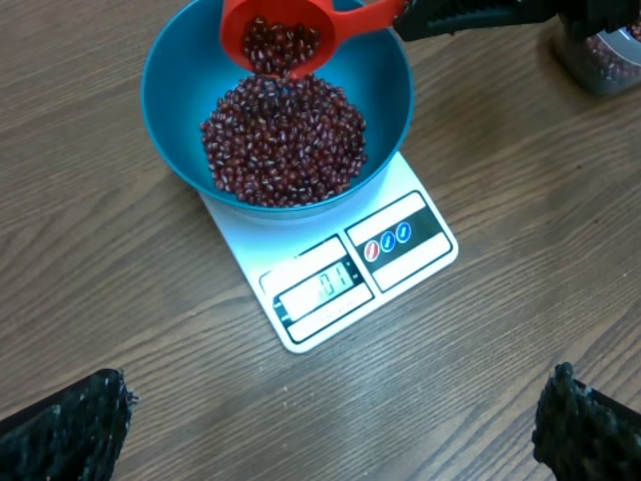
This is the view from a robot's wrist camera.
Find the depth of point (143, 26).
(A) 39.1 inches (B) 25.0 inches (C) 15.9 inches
(C)
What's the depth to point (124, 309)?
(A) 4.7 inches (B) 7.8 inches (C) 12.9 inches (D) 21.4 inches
(C)
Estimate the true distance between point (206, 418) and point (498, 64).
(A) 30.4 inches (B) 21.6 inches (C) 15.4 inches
(C)
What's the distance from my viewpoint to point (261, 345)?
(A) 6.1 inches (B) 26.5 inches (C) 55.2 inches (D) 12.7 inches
(D)
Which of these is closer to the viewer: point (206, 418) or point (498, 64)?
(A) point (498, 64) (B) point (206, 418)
(B)
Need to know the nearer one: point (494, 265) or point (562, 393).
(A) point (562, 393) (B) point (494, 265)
(A)
